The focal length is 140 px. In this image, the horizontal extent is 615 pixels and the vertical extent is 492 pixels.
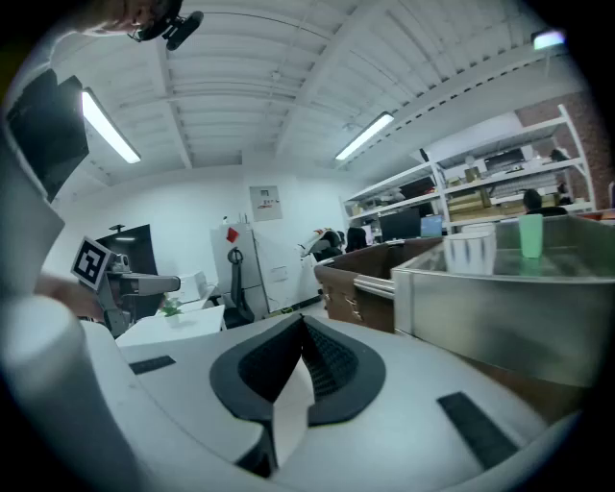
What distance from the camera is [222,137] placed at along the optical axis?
170.2 cm

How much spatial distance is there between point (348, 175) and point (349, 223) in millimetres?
1153

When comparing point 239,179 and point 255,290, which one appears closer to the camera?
point 255,290

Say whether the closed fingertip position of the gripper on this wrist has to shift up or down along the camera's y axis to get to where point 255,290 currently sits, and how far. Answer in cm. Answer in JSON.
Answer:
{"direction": "down", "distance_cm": 53.2}

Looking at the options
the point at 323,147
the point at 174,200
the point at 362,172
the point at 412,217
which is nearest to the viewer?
the point at 412,217

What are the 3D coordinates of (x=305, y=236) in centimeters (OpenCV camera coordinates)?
(3.6, -12.6, 242.2)

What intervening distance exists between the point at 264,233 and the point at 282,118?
1651 millimetres

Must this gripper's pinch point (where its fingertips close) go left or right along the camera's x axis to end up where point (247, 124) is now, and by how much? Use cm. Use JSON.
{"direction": "left", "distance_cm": 76.2}

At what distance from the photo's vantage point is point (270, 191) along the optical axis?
2.278 metres

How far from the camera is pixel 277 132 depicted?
190.1 centimetres

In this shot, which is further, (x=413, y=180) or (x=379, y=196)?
(x=379, y=196)

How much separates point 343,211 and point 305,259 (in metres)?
1.257

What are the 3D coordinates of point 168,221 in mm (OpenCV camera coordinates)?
(-2209, -377, 1869)

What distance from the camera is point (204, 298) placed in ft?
3.962

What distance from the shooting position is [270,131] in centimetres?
184.6

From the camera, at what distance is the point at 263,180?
226.1 cm

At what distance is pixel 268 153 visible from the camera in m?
2.333

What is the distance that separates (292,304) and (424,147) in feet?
11.837

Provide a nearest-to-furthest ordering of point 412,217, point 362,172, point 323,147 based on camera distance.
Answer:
point 412,217, point 323,147, point 362,172

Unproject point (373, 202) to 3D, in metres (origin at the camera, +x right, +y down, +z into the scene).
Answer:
(1.396, -0.836, 2.652)

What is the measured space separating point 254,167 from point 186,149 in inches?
44.34

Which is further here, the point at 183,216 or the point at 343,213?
the point at 343,213

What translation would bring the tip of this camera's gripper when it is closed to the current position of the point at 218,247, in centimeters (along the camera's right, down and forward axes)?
(-102.9, -1.5, 153.4)

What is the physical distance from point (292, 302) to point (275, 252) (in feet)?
2.786

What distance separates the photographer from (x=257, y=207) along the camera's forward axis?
219.4 cm

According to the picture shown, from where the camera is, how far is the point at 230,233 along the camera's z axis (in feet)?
5.575

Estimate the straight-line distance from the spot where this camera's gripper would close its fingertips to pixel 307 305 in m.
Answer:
2.416
